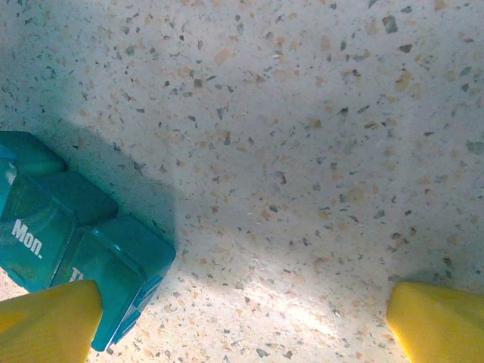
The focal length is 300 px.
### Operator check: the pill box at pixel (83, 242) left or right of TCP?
left

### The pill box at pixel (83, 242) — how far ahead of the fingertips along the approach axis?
0.9 centimeters

